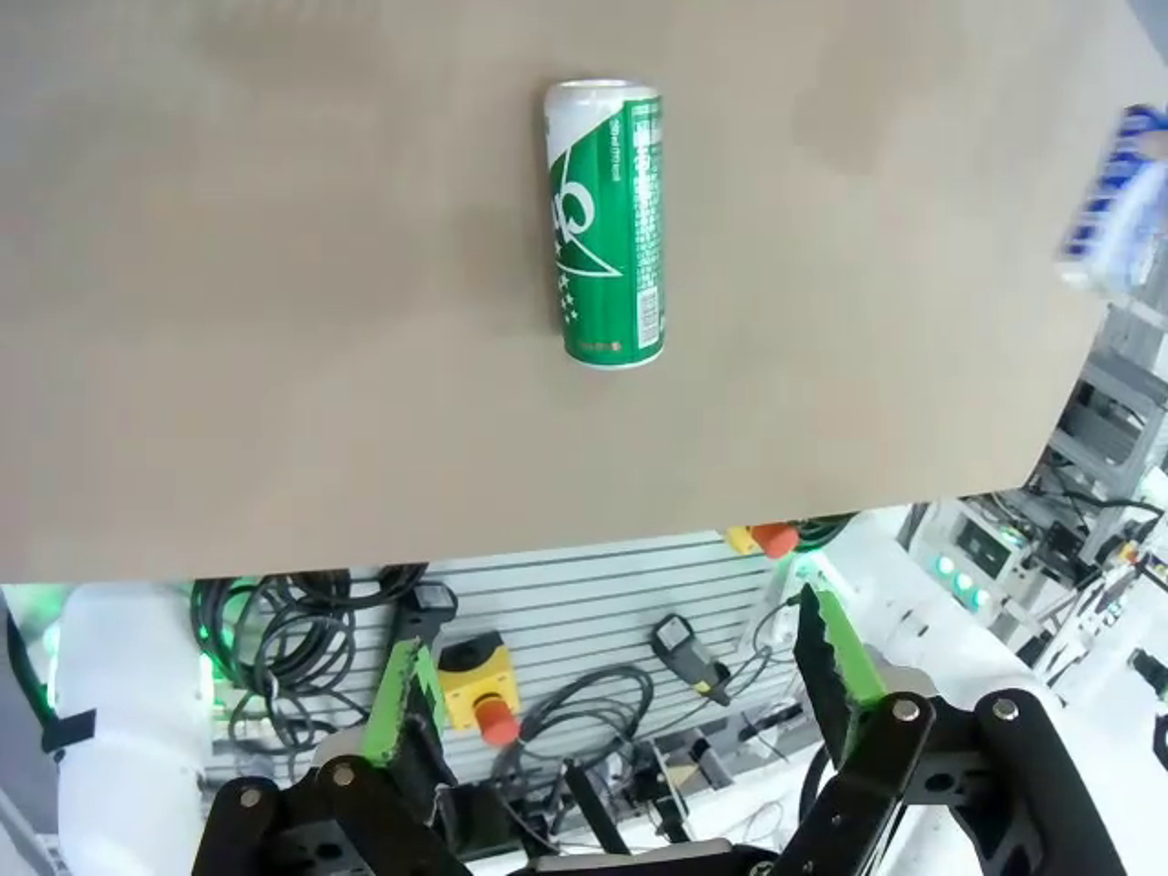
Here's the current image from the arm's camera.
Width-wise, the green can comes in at 5cm.
